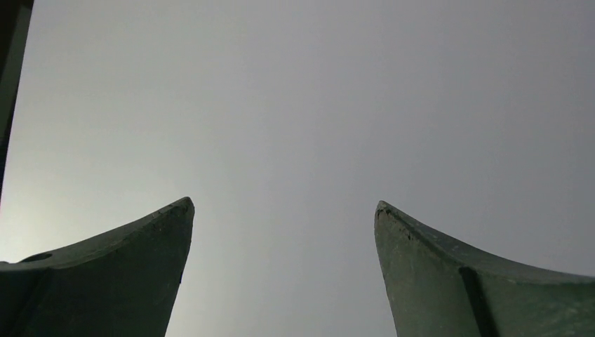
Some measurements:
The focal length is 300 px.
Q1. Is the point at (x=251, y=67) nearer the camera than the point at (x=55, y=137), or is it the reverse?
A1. the point at (x=251, y=67)

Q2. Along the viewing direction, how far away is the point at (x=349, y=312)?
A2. 0.292 metres

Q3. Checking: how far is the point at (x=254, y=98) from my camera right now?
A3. 0.351 metres

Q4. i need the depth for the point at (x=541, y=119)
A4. 0.235 metres

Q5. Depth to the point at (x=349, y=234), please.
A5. 0.296 metres

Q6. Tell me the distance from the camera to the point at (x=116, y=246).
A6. 0.087 metres

